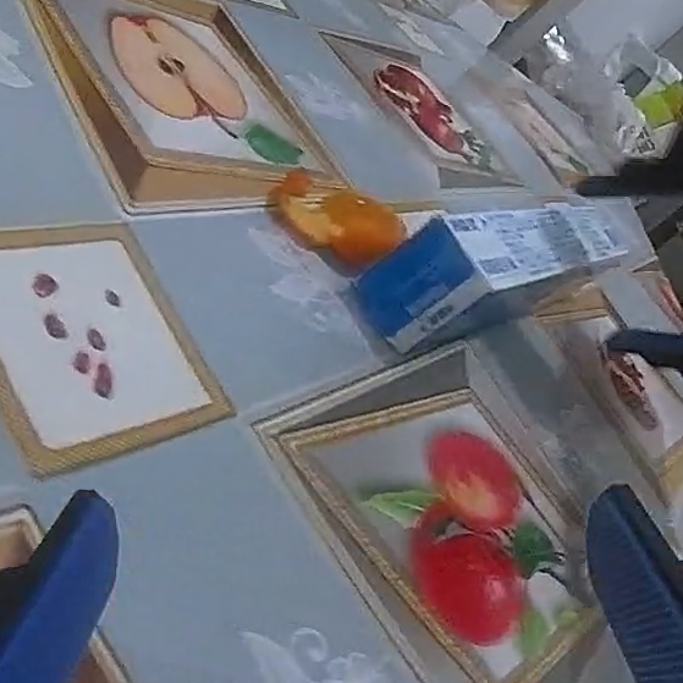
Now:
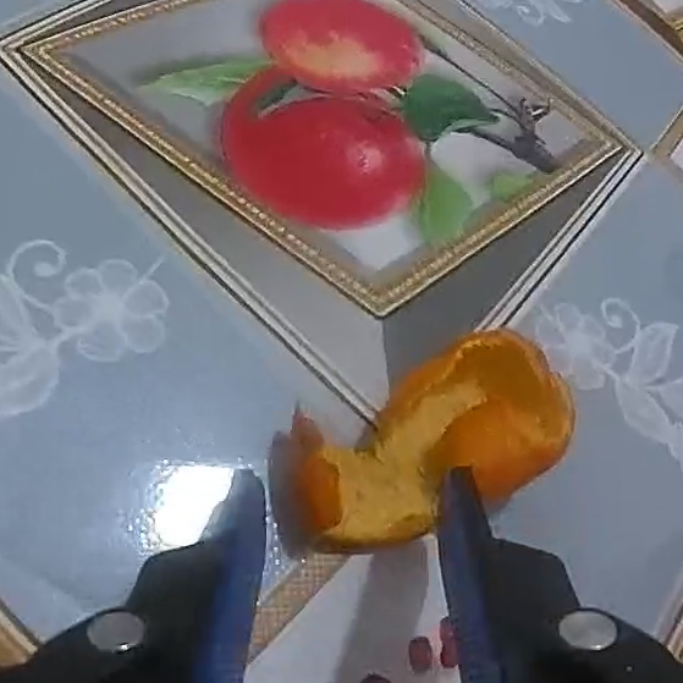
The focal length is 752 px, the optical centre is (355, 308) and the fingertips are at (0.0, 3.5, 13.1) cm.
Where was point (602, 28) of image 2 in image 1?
[616, 476]
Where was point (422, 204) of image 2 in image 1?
[523, 629]
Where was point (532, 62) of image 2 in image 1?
[578, 510]
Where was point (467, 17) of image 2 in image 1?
[543, 465]
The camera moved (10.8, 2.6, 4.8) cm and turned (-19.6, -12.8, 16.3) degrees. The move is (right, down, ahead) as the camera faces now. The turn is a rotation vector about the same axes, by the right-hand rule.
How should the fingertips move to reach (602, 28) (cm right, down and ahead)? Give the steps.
Same point in image 1: (616, 476)
Lens distortion: noticeable, but triangulation still works here
With the camera's turn undone = (616, 476) rotated by (19.6, 12.8, -16.3) degrees = (827, 107)
Shift in x = 827 − 602 = 225 px
Pixels from centre = 827 − 355 = 472 px
Depth = (focal length × move right − pixels from centre × move ahead) ÷ shift = (752 × 10.8 − 472 × 4.8) ÷ 225 = (8121.6 − 2265.6) ÷ 225 = 5856 ÷ 225 = 26.0 cm
Right of the camera ≈ 9.4 cm
Down from the camera ≈ -10.6 cm
From the fingertips = (right, down, depth) − fingertips = (9.4, -10.6, 26.0) − (0.0, 3.5, 13.1) = (9.4, -14.1, 12.9) cm
If I closed now, would that point be between the fingertips? no
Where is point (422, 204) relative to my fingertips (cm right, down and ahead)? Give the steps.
Same point in image 1: (523, 629)
Lens distortion: too large to triangulate
Depth ≈ 18.0 cm
Right of the camera = (x − centre x) × depth ÷ focal length = (422 − 355) × 18.0 ÷ 752 = 1.6 cm
Down from the camera = (y − centre y) × depth ÷ focal length = (204 − 308) × 18.0 ÷ 752 = -2.5 cm
From the fingertips = (right, down, depth) − fingertips = (1.6, -2.5, 18.0) − (0.0, 3.5, 13.1) = (1.6, -6.0, 4.9) cm
If I closed now, would that point be between the fingertips? no
